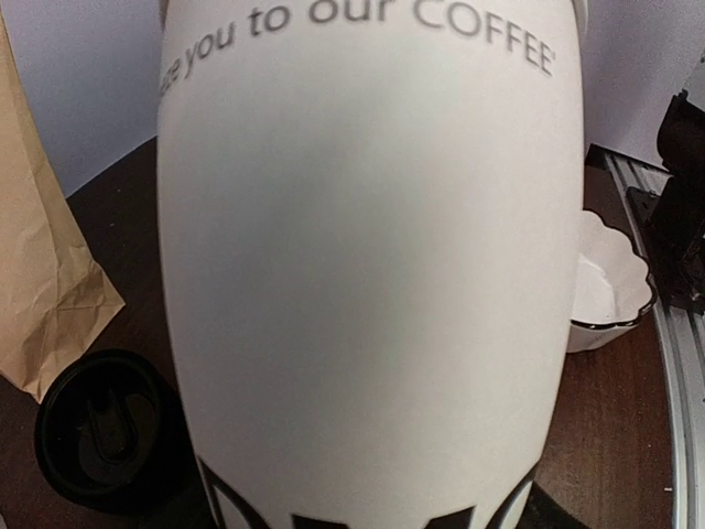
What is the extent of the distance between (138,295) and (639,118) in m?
0.662

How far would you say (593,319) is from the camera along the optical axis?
0.771 ft

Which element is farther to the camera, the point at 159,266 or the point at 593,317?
the point at 159,266

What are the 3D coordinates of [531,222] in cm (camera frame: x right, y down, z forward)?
(2.3, -0.7, 4.7)

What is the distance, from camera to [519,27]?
4.2 centimetres

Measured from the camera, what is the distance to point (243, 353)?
1.89 inches

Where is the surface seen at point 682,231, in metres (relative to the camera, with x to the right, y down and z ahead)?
(0.310, -0.042, 0.266)

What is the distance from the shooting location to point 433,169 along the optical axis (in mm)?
42

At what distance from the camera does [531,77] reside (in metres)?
0.044

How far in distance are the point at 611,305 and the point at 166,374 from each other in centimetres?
32.7

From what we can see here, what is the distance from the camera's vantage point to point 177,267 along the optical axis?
0.053 metres

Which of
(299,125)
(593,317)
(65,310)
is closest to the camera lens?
(299,125)

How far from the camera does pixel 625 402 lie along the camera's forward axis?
0.632 ft

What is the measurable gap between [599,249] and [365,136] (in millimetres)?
302

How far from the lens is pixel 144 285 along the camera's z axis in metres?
0.280

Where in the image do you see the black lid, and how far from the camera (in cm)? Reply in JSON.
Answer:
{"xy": [99, 440], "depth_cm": 15.4}

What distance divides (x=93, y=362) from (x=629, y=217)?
501mm

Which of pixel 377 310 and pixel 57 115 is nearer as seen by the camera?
pixel 377 310
